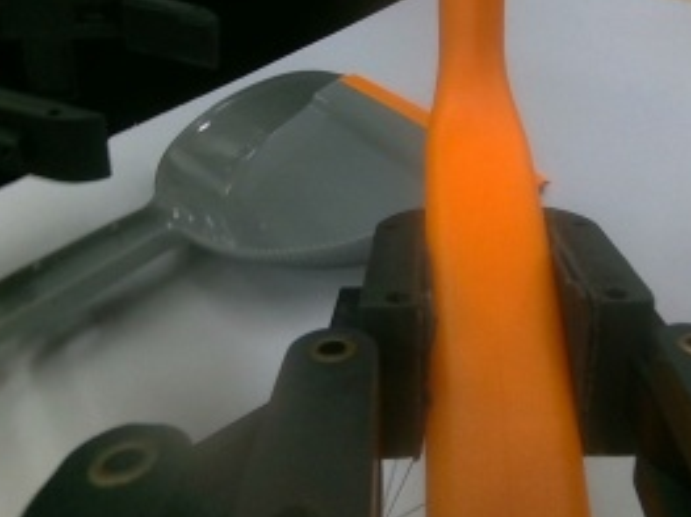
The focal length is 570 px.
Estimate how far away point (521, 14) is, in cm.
40.5
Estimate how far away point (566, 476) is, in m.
0.07
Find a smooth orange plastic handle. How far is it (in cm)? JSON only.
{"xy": [505, 476], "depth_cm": 6.6}
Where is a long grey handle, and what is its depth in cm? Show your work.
Pixel: (48, 287)
Endpoints: (31, 266), (59, 320)
Span in the image = √((59 - 31)² + (320 - 266)²) = 61 px
Physical span ≈ 2.6 cm
Distance from the camera = focal length × physical span / span in the image = 570 × 2.6 / 61 = 24.3 cm
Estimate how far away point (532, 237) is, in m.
0.09
